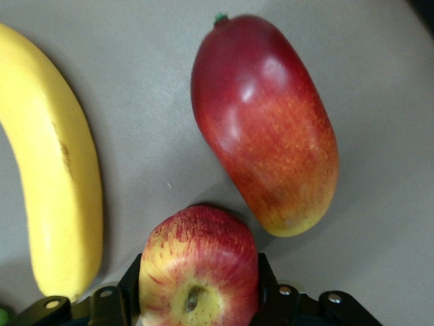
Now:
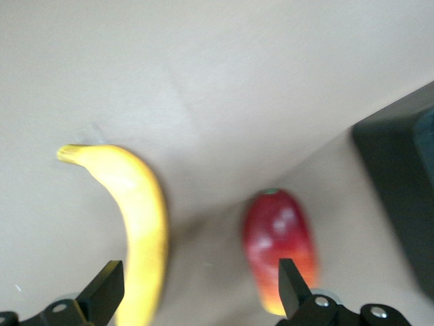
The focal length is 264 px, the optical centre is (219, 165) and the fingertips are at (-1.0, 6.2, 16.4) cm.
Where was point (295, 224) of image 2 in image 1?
[282, 71]
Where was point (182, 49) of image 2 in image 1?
out of view
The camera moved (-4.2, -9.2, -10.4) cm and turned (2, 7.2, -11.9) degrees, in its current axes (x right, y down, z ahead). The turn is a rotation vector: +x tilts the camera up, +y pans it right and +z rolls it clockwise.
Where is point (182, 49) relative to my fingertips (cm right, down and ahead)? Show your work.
Match in image 1: out of view, so can't triangulate
Depth by eye ≈ 25.2 cm
Right of the camera = (x - centre x) * depth / focal length = (182 - 219) * 25.2 / 264 = -3.5 cm
Down from the camera = (y - centre y) * depth / focal length = (49 - 165) * 25.2 / 264 = -11.1 cm
From the fingertips = (right, down, depth) - fingertips = (-3.5, -11.1, 25.2) - (-1.0, 6.2, 16.4) = (-2.5, -17.3, 8.8) cm
Is that point where the fingertips would close? no
